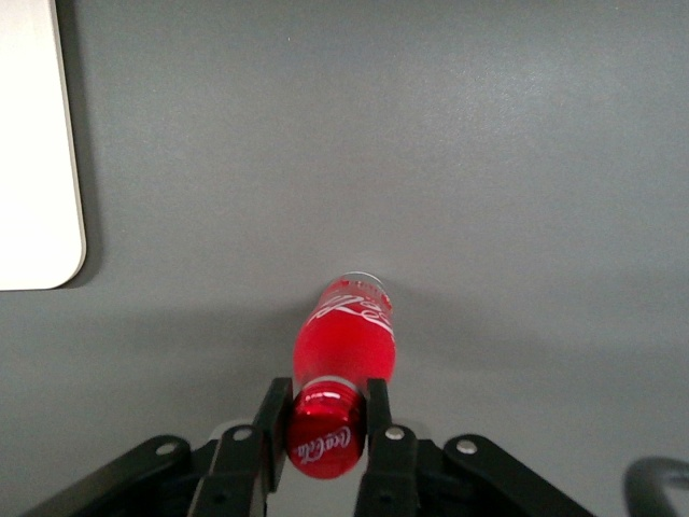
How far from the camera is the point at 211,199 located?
1.016 ft

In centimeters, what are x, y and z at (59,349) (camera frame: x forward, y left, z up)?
(33.0, 23.2, -7.3)

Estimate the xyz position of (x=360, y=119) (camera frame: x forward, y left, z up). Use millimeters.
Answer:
(299, -8, 101)

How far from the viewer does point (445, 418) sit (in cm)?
32.8

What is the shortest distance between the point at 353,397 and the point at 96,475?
73mm

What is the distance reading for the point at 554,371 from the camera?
0.321 meters

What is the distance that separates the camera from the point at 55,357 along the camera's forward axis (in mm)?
331

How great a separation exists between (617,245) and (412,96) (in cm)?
18.8

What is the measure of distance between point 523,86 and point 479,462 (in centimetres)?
27.8

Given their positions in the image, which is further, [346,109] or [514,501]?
[346,109]

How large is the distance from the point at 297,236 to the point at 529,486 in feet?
0.810

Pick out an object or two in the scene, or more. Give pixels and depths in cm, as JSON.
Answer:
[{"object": "bottle", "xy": [347, 337], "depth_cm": 18.2}, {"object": "tray", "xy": [34, 151], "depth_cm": 30.5}]

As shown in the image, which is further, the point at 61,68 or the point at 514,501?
the point at 61,68

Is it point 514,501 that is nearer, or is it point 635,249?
point 514,501

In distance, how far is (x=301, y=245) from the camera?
31.3cm

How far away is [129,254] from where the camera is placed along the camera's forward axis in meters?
0.317

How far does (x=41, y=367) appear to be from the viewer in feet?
1.090

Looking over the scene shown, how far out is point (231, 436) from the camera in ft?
0.350
